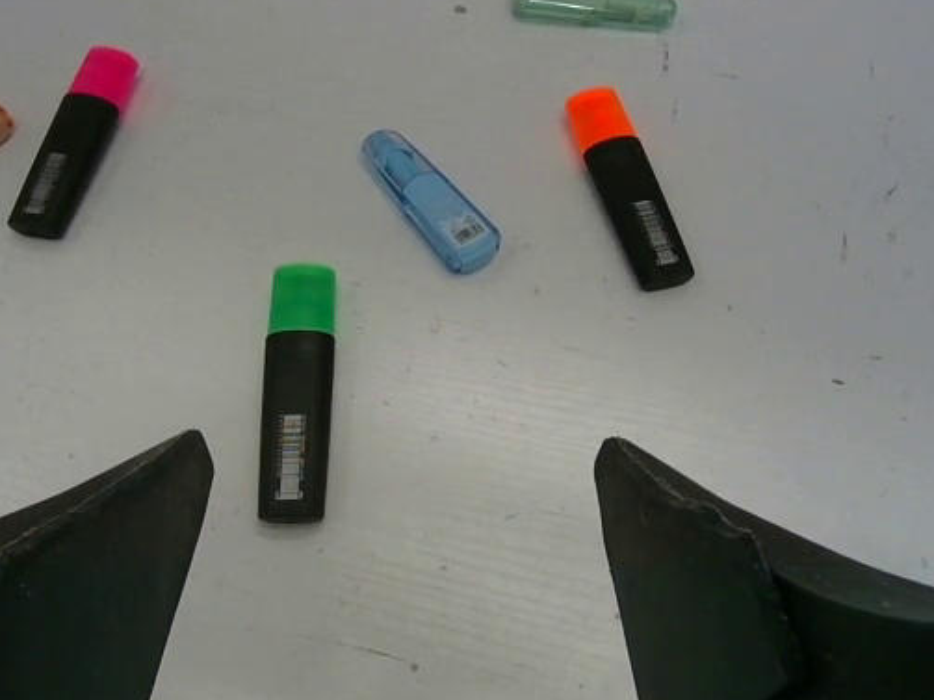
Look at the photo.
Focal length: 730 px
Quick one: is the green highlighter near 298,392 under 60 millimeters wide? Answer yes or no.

yes

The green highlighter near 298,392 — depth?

275 millimeters

